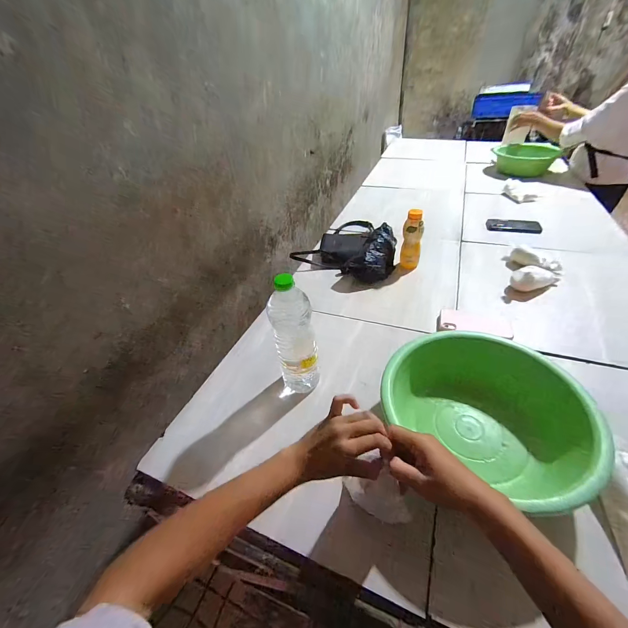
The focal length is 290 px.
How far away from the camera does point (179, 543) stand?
11.51 inches

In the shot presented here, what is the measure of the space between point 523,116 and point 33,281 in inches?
83.83

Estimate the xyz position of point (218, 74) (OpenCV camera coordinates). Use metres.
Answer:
(-0.297, -0.746, 0.903)

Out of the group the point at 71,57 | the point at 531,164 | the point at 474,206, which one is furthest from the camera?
the point at 531,164

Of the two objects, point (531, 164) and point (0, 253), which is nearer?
point (0, 253)

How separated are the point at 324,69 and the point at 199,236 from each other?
1339mm

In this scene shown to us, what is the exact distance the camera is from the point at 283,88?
125.9 centimetres

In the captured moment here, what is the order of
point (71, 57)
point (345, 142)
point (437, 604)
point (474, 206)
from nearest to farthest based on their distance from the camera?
point (437, 604), point (71, 57), point (474, 206), point (345, 142)

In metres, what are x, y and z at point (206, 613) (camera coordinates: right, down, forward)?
(-0.389, 1.083, 1.051)

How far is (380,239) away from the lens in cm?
88.8

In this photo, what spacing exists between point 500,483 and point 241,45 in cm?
142.0

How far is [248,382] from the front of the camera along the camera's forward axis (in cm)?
68.2

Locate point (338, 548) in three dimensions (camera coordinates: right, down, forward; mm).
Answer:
(34, 330, 409)

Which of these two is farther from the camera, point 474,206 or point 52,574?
point 474,206

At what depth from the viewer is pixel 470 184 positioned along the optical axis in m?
1.405

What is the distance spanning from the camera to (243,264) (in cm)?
123.9

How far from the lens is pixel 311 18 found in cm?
138.2

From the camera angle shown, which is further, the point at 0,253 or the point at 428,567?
the point at 0,253

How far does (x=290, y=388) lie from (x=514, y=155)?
172.8cm

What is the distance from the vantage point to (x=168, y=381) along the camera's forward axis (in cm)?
99.1

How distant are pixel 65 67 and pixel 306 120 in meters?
1.191

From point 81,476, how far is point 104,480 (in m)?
0.074

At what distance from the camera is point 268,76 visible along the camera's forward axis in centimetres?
115.6
